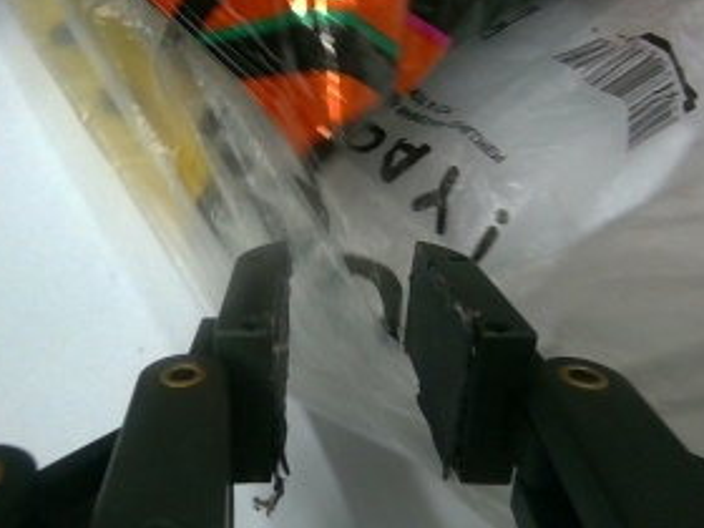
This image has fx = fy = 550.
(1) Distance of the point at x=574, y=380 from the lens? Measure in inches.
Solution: Roughly 3 in from the viewpoint.
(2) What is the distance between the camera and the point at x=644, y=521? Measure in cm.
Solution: About 5 cm.
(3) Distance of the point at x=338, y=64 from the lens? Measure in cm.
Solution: It's roughly 14 cm from the lens.
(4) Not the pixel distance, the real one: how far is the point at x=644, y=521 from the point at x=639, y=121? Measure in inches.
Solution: About 5 in, straight-line.
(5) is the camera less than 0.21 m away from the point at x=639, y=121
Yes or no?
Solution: Yes.
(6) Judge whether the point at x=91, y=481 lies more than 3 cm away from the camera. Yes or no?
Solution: Yes.
